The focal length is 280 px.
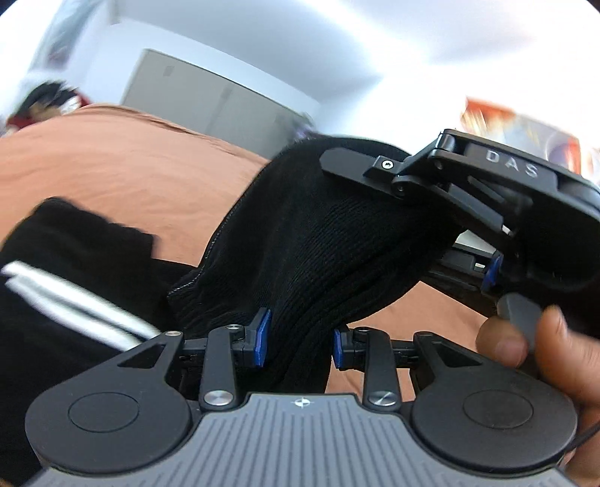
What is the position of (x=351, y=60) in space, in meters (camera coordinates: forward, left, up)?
(2.535, -0.508, 1.995)

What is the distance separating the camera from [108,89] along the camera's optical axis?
8.133 feet

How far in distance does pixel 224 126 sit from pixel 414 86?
241.8 centimetres

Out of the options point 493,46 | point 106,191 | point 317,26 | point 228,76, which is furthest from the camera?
point 228,76

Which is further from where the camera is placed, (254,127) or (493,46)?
(254,127)

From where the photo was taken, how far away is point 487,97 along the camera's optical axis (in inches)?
62.92

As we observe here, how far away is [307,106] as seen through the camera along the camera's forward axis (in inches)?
143.94

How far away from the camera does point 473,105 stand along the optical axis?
1681 millimetres

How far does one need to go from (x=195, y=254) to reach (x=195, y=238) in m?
0.047

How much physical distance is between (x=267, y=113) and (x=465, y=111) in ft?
8.576

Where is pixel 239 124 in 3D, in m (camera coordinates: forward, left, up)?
(3.460, 0.864, 1.606)

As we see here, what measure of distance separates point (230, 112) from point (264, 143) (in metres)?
0.673

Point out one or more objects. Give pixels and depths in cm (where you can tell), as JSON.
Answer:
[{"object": "rust-brown bedspread", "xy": [113, 169], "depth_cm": 47.2}, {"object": "black ribbed-knit pants", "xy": [319, 240]}]

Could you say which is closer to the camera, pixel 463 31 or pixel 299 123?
pixel 463 31

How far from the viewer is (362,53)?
2.349 m

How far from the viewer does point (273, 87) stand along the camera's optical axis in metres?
3.355

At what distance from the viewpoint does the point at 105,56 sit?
7.294 feet

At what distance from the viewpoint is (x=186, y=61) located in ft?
9.004
